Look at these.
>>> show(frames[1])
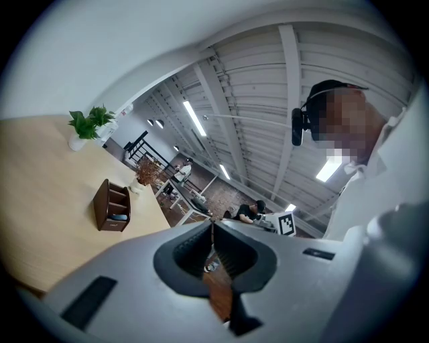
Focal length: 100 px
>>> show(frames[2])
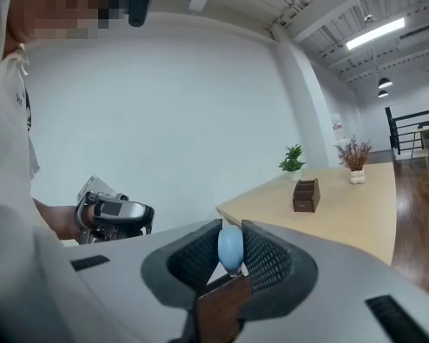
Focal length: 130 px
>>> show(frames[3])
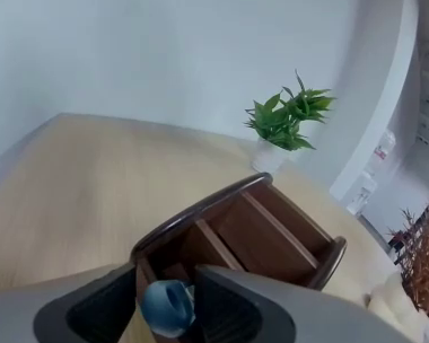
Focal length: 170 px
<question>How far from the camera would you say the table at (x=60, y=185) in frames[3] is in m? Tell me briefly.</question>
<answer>That's 0.19 m.</answer>
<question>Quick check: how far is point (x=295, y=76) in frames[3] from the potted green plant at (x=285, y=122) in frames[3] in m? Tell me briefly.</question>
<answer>Best guess: 0.48 m.</answer>
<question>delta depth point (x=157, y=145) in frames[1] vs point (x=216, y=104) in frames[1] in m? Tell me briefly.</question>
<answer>It's 1.86 m deeper.</answer>
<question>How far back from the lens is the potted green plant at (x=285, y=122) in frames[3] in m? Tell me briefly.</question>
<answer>Close to 0.43 m.</answer>
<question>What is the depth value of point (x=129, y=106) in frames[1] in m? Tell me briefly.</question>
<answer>About 1.17 m.</answer>
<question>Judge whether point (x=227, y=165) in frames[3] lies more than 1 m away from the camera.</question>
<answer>no</answer>
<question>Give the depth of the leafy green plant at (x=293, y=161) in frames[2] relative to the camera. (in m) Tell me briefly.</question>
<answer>0.90 m or so.</answer>
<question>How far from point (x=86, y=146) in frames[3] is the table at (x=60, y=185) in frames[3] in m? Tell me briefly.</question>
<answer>It's about 0.15 m.</answer>
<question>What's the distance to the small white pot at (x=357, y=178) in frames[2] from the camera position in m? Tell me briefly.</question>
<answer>Approximately 0.48 m.</answer>
